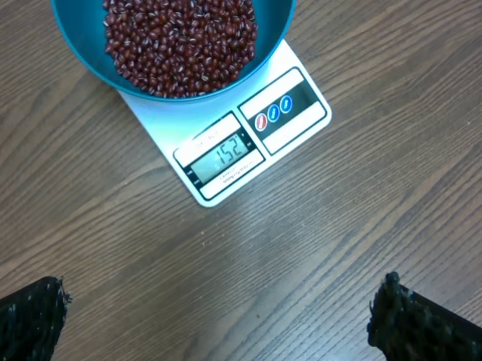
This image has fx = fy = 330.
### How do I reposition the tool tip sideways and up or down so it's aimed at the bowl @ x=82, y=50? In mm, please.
left: 100 mm; up: 55 mm

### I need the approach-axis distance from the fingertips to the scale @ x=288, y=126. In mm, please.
approx. 226 mm

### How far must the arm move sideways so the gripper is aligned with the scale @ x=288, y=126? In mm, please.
right: 60 mm

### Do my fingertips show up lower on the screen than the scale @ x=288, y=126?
yes

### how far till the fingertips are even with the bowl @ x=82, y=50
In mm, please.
approx. 176 mm

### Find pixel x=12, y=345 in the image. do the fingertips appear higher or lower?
higher

